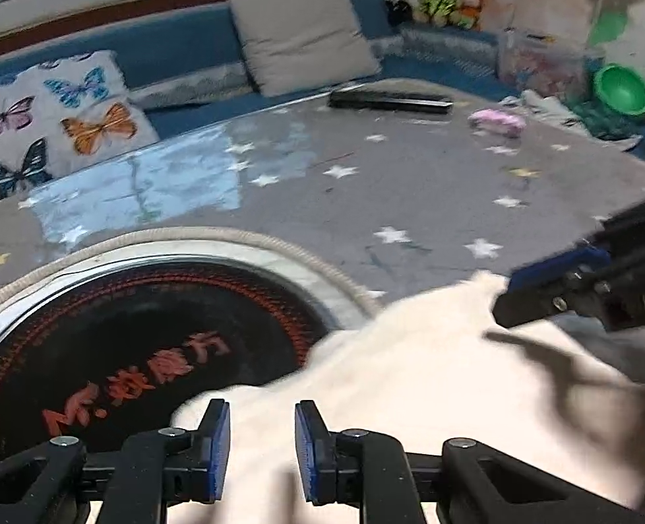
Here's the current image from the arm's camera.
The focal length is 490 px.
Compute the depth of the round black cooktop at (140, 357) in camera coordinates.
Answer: 27 centimetres
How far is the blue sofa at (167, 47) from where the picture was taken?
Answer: 169 centimetres
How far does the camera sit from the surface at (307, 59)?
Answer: 191 centimetres
